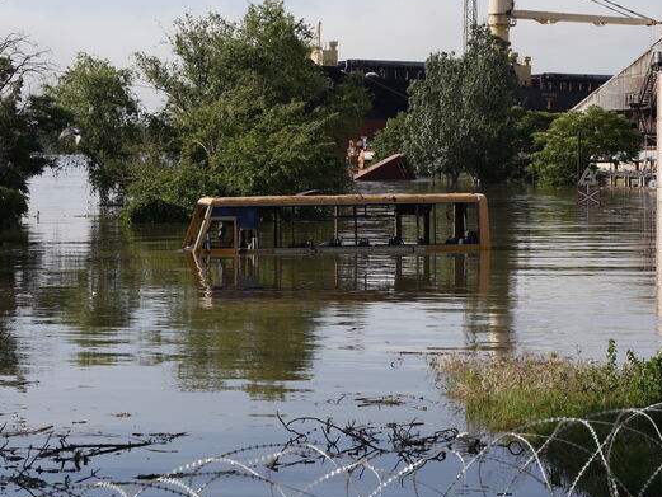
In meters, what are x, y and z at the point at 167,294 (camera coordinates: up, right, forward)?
(-0.94, -3.38, 28.35)

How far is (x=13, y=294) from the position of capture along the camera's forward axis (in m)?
28.5

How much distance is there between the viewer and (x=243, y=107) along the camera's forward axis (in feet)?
197

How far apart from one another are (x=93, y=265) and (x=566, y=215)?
98.0 feet

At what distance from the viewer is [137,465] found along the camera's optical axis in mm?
12149

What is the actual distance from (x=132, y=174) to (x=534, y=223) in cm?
1752

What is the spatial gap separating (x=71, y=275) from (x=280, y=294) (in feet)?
24.7

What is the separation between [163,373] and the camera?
1765 cm

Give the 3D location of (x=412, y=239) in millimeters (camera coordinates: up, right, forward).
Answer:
(308, 2806, 47554)

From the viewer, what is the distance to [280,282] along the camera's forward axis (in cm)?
3054

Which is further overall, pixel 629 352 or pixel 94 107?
pixel 94 107

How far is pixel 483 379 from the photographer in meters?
15.6

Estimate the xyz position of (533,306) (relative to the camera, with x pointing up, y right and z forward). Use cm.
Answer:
(-108, 373, 2549)

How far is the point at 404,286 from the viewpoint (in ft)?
97.6

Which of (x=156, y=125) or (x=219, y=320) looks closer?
(x=219, y=320)

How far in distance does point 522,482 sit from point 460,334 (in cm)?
955

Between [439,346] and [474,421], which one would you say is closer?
[474,421]

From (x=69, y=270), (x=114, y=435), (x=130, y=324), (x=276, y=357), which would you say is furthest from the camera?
(x=69, y=270)

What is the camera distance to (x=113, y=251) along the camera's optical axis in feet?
138

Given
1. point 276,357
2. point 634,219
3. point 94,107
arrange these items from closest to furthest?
point 276,357, point 634,219, point 94,107

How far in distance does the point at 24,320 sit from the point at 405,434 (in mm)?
12152

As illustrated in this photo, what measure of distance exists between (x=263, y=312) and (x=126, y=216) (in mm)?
34173

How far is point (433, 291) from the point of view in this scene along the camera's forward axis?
28583mm
